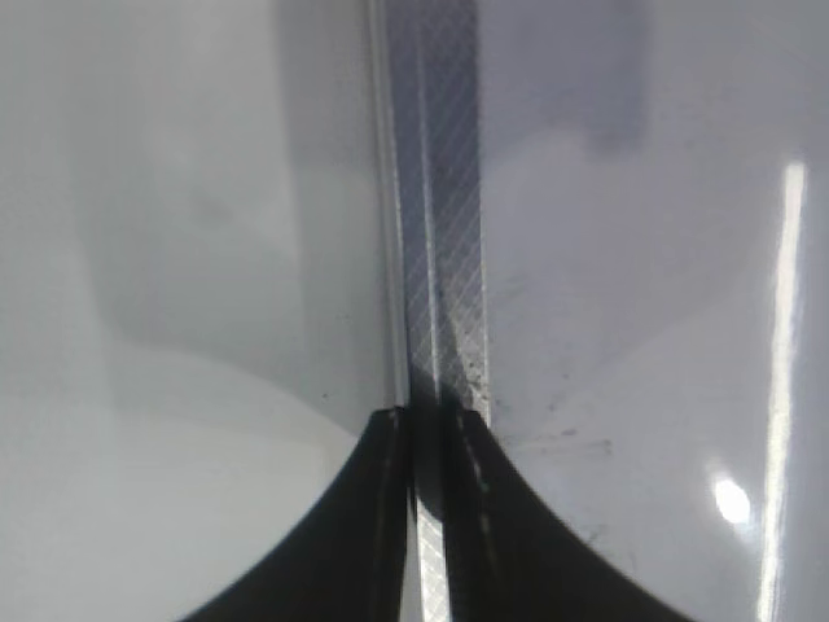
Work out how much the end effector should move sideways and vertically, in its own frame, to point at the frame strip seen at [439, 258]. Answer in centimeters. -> right 0.3 cm and up 3.3 cm
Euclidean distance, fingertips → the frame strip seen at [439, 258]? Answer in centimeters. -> 3.8 cm
